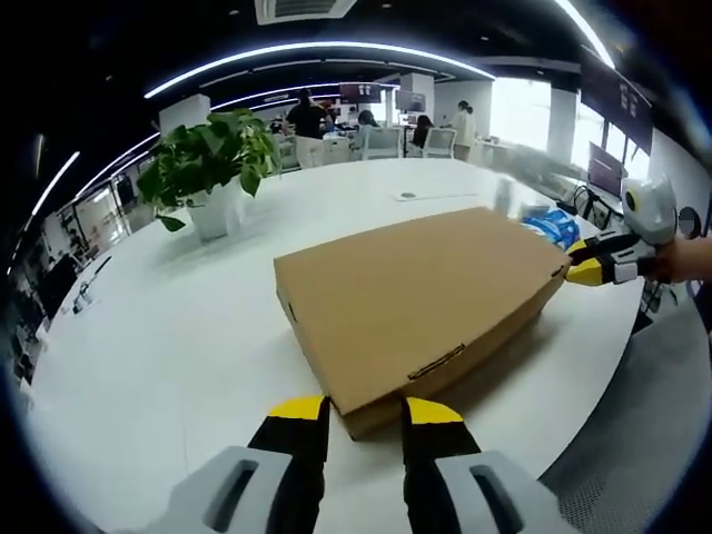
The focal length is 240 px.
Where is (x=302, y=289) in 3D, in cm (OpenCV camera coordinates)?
(-4.7, 0.0, 16.4)

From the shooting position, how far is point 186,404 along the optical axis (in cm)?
17.6

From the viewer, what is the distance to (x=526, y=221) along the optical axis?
39.6 cm

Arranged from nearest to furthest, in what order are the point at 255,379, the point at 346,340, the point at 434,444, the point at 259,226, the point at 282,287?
the point at 434,444 → the point at 346,340 → the point at 282,287 → the point at 255,379 → the point at 259,226

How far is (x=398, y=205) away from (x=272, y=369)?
0.461 meters

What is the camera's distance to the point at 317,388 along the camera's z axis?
0.670 feet

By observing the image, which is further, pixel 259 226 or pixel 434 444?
pixel 259 226

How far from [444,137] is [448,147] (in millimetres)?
165

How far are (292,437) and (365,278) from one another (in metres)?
0.120

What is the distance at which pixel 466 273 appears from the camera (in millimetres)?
173

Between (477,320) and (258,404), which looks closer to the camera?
(477,320)

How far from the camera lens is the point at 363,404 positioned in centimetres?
10.1

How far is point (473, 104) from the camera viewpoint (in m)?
3.592

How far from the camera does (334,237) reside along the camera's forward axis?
42.2 cm

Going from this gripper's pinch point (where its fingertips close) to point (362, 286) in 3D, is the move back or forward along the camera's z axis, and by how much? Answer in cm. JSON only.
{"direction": "forward", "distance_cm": 3.8}

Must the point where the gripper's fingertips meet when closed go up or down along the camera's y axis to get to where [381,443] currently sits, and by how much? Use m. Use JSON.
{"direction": "down", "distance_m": 0.075}

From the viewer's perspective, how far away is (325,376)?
0.373 ft

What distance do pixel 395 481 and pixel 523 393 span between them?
0.490 feet

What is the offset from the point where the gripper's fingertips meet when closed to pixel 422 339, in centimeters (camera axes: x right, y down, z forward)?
(3.3, -2.3, 0.3)

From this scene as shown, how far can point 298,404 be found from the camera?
94mm

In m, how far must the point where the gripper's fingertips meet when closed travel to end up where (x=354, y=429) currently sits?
0.035

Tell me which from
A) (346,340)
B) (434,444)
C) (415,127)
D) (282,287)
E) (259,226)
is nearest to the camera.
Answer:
(434,444)

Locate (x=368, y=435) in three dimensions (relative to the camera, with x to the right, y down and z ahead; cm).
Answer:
(0.1, 12.1, 17.0)

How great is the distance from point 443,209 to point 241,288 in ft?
1.515

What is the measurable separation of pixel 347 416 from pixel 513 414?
0.561 ft

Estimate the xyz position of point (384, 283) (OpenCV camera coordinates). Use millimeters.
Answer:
(12, -5, 165)

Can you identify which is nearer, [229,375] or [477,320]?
[477,320]
